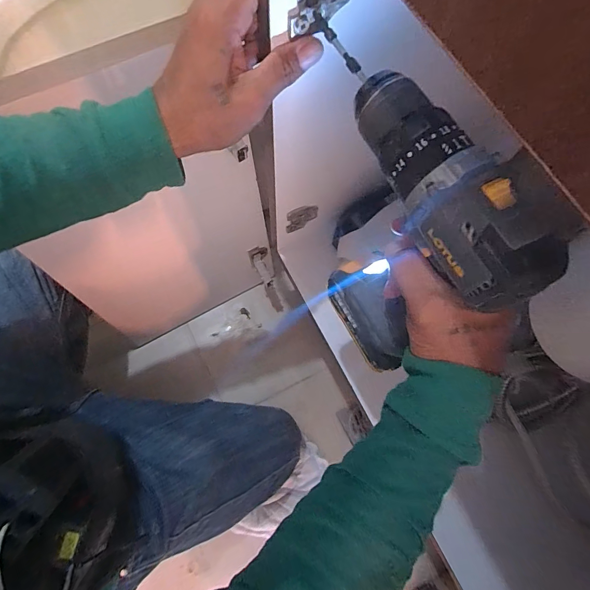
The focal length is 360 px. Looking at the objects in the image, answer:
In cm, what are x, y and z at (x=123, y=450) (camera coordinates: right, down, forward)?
(-21.5, 19.5, 44.2)

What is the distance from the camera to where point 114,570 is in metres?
0.373

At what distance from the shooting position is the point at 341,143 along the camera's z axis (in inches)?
19.72

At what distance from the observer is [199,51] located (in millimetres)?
257

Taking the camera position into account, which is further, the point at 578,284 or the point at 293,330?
the point at 293,330

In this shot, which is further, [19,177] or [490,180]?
[19,177]

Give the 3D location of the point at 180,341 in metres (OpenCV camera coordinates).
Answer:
(-0.242, 0.100, 0.756)

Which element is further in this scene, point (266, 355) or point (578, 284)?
point (266, 355)

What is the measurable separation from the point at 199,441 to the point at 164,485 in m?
0.074

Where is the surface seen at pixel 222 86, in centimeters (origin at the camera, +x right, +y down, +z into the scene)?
(-5.3, -15.0, 26.5)

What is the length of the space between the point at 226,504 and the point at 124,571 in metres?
0.138

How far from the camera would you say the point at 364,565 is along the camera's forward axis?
222 mm

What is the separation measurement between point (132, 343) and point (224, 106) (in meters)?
0.595

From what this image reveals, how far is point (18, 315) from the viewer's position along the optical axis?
46.4 cm

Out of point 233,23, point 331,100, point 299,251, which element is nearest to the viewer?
point 233,23

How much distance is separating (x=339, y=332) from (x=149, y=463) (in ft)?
1.048

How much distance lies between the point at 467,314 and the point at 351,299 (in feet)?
0.449

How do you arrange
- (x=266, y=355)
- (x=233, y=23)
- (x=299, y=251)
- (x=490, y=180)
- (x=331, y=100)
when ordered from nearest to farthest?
(x=490, y=180), (x=233, y=23), (x=331, y=100), (x=299, y=251), (x=266, y=355)

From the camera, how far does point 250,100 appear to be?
277 millimetres

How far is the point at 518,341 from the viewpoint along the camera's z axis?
1.535 feet

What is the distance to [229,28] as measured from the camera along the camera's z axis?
0.251m

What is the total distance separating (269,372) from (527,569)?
1.648ft

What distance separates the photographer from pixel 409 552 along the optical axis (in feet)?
0.747
